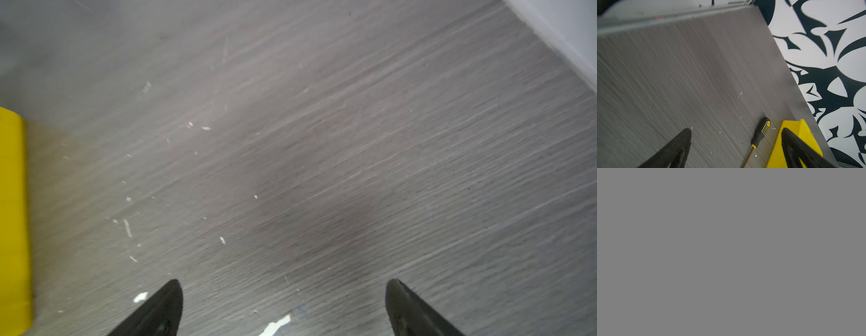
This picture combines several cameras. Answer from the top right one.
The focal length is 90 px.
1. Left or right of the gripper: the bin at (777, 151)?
right
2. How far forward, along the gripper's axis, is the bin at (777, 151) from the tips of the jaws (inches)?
approximately 4.6 in
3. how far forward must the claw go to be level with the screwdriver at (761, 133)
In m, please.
approximately 0.125 m
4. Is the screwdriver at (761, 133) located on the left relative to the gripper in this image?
no
